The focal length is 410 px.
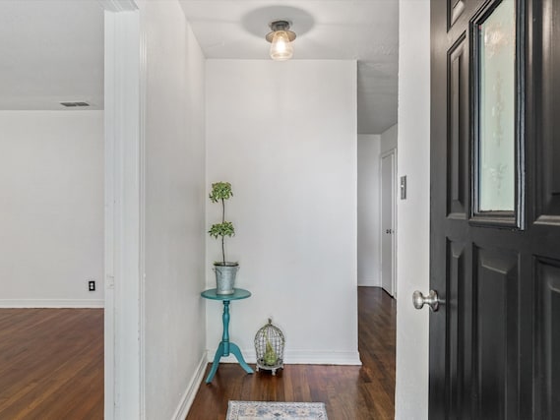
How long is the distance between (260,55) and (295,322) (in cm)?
212

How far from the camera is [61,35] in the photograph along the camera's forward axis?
9.27ft

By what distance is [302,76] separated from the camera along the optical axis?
3283mm

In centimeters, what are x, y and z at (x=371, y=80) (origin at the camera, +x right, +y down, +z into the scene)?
(84, -119, 374)

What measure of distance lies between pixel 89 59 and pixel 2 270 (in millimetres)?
3121

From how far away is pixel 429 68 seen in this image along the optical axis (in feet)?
4.27

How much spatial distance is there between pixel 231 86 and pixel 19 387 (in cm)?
265

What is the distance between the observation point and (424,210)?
1.35 m

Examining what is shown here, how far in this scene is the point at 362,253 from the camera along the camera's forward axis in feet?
21.7

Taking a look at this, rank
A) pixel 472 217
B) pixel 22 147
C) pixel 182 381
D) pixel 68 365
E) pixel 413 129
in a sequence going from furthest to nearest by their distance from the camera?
pixel 22 147 > pixel 68 365 > pixel 182 381 > pixel 413 129 > pixel 472 217

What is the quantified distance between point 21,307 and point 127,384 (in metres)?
4.17

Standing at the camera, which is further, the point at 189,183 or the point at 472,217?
the point at 189,183

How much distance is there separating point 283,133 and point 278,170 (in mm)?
305

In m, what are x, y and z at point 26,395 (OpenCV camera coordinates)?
(-1.65, 1.21, 2.66)

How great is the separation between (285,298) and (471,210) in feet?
8.42

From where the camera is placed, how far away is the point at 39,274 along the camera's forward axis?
496cm

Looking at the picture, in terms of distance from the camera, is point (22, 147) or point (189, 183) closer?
point (189, 183)

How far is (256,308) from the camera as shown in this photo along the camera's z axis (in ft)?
10.8

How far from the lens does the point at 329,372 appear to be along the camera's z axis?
3.09 meters

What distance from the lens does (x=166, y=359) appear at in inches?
81.6

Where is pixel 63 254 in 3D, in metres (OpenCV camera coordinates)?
(-2.64, 0.54, 4.99)

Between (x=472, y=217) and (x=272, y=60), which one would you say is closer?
(x=472, y=217)

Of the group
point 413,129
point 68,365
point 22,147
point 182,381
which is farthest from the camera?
point 22,147
